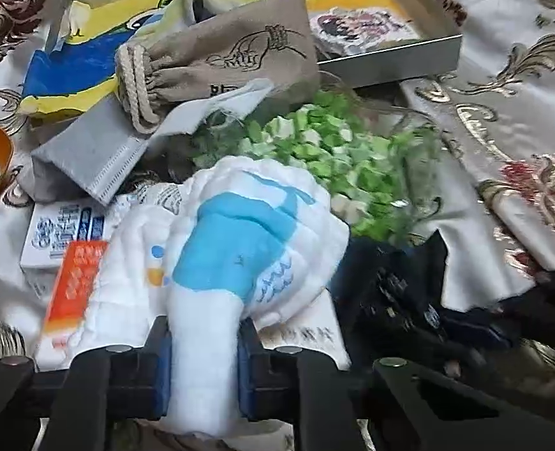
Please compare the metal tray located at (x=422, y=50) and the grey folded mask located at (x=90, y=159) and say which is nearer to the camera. The grey folded mask is nearer.
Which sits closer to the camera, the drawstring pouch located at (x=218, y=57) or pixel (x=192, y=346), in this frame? It looks like pixel (x=192, y=346) is nearer.
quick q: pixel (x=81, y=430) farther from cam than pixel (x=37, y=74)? No.
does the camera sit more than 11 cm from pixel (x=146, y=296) Yes.
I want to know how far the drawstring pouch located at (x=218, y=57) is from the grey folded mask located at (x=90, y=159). Roughly 11 cm.
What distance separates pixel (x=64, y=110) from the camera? Somewhere near 32 cm.
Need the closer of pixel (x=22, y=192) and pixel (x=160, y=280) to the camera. It's pixel (x=160, y=280).
